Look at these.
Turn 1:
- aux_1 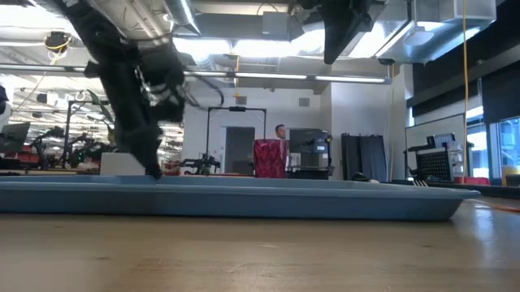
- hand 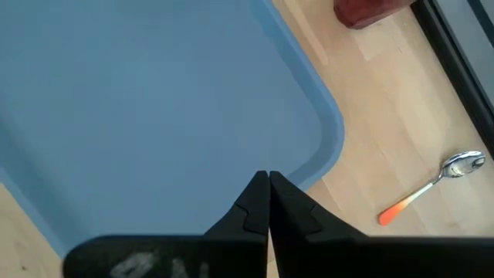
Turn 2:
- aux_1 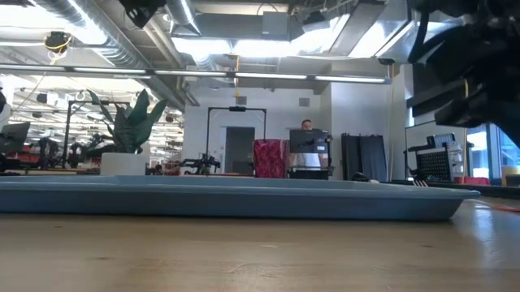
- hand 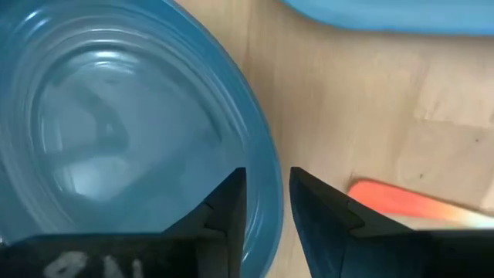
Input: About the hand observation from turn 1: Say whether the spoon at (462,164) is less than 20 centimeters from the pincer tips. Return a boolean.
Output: false
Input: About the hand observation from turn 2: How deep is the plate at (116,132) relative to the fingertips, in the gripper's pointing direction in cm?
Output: about 7.8 centimeters
